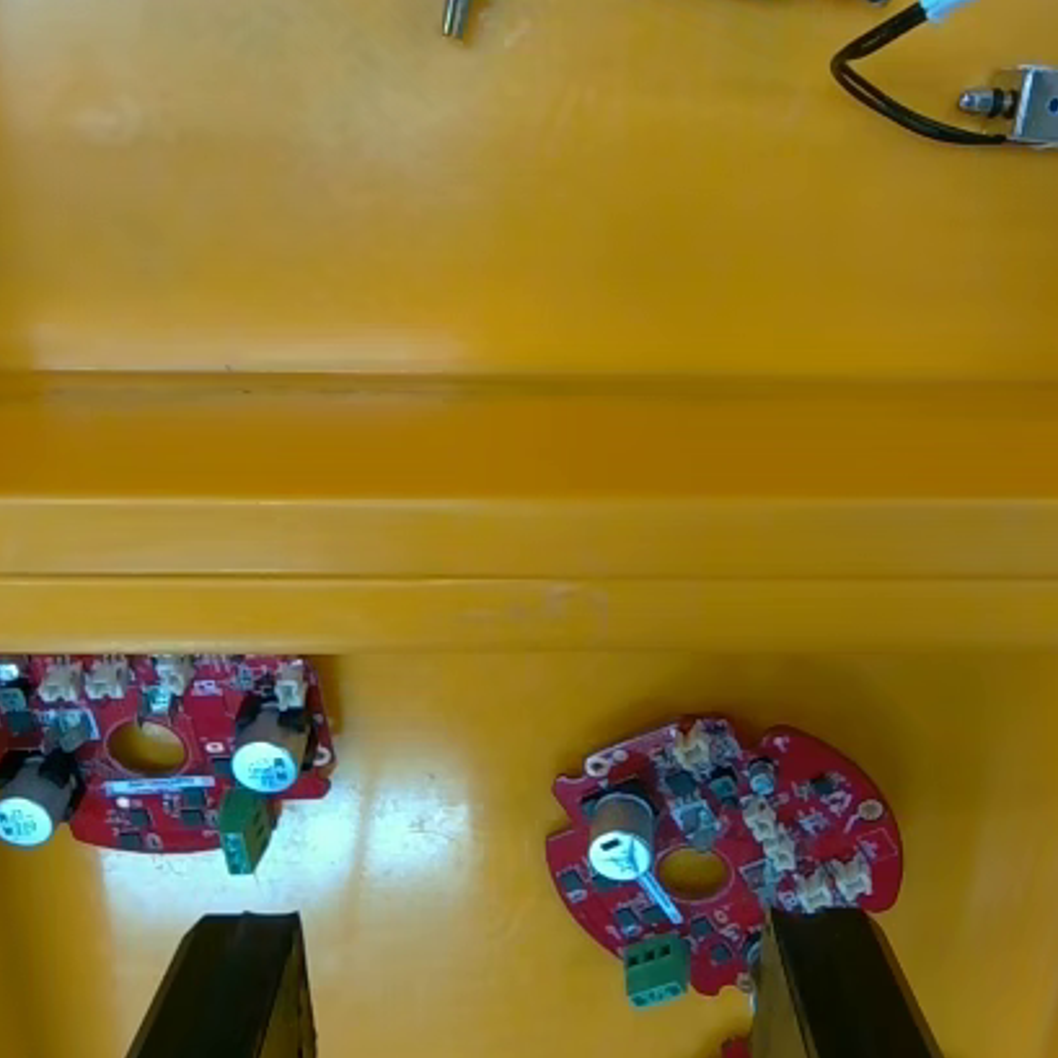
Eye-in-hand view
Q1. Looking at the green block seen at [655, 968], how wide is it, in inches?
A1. 0.7

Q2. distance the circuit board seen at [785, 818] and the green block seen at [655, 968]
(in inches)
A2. 2.3

